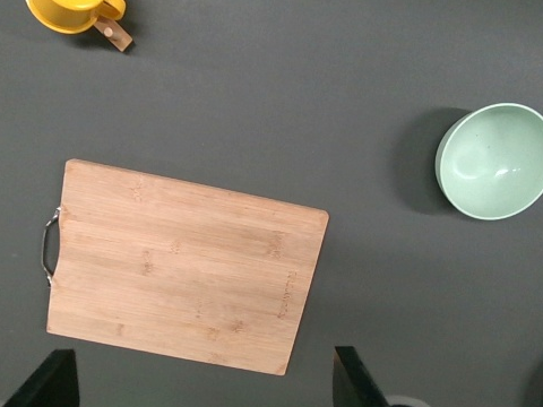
sideways move to the cutting board at (187,265) ... 5.1 cm to the left.
the cutting board at (187,265) axial distance ahead of gripper ... 40.1 cm.
